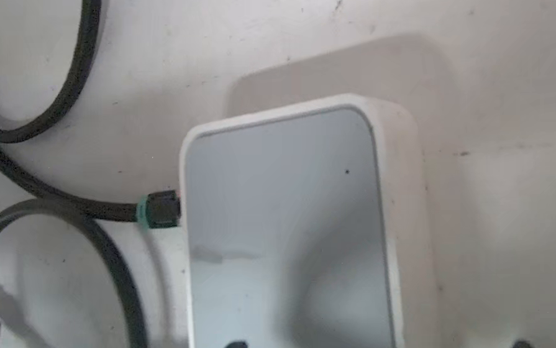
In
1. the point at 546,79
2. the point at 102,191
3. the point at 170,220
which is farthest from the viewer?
the point at 102,191

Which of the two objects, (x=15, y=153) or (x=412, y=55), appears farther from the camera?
(x=15, y=153)

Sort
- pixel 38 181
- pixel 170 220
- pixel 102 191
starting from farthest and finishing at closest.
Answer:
pixel 38 181
pixel 102 191
pixel 170 220

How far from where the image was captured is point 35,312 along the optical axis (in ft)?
0.801

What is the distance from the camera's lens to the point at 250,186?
118 millimetres

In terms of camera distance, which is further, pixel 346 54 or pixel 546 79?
pixel 346 54

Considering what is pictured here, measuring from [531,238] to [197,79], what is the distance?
0.123 metres

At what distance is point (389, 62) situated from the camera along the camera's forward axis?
11.1 cm

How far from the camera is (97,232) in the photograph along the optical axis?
200mm

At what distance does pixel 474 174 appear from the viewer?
98 millimetres

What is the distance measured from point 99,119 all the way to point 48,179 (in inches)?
1.92

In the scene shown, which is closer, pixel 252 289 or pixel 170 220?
pixel 252 289

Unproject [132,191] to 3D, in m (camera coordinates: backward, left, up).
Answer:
(-0.190, 0.055, -0.005)

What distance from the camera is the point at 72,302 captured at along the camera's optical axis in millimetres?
222

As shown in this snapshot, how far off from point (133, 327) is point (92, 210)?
5.0 cm

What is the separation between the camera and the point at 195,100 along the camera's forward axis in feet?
0.535

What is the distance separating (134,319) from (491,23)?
0.164 metres

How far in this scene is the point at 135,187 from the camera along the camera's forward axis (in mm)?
188

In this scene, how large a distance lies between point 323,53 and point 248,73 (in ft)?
0.102

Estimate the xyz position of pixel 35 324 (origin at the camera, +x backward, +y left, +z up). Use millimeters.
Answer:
(-244, 111, -65)

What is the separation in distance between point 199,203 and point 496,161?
8.4cm

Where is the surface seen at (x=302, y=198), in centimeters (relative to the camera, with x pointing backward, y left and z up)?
(-10.6, -0.7, -0.5)

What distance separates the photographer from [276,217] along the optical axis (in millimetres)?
112
